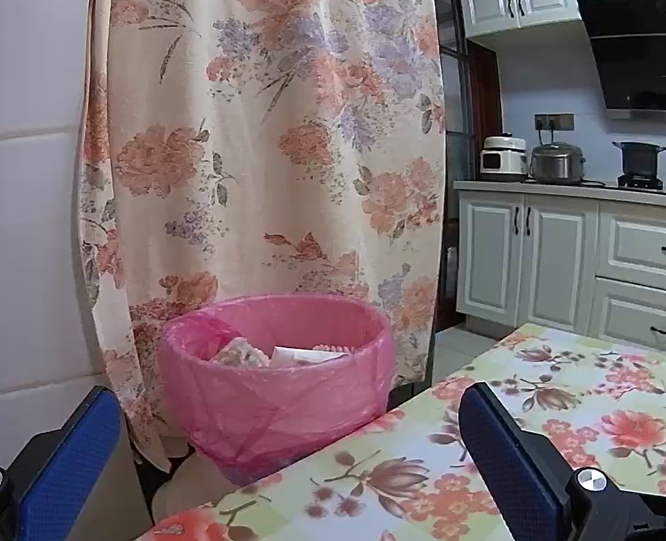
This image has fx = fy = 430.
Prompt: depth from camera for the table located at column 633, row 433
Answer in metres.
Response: 0.315 m

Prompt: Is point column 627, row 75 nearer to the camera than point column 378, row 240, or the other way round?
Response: point column 378, row 240

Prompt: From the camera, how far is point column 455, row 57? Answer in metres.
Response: 2.270 m

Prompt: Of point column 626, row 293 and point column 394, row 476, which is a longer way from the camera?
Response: point column 626, row 293

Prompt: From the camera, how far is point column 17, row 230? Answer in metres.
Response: 0.385 m

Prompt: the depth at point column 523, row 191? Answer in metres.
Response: 1.813 m

